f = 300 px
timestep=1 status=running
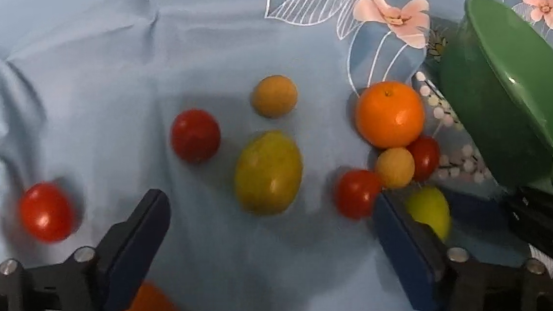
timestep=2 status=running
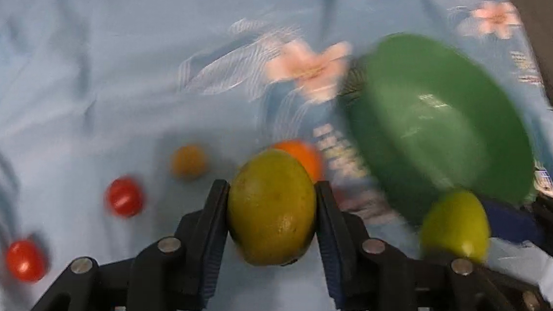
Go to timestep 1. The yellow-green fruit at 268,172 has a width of 3.3 centimeters.
